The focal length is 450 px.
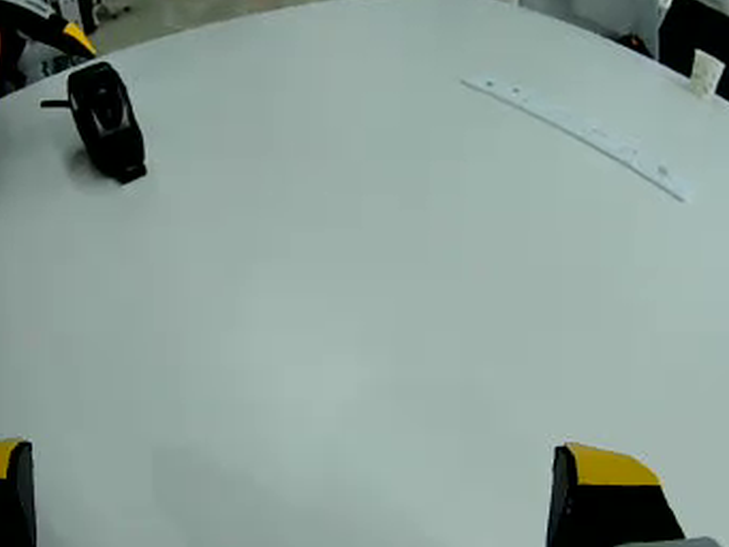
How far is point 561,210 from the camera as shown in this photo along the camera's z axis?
1.046 feet

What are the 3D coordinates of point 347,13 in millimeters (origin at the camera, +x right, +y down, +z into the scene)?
(-15, -399, 618)

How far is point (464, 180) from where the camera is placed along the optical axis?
0.33 m

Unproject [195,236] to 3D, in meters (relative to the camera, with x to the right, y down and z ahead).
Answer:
(-0.108, -0.023, 0.275)

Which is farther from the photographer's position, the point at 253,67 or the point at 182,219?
the point at 253,67

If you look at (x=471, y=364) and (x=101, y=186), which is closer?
(x=471, y=364)

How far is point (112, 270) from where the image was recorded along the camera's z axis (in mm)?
249

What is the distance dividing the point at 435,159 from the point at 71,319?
0.29 meters

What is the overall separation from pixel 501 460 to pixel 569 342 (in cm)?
8.3

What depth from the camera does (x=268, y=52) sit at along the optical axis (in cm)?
49.2

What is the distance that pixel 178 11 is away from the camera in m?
2.89

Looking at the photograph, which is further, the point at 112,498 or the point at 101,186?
the point at 101,186

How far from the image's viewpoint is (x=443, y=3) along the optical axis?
0.71 meters

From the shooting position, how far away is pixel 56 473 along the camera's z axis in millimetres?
162

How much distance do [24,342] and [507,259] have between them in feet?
0.98

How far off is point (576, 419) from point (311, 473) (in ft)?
0.44

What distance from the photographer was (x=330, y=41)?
525 mm
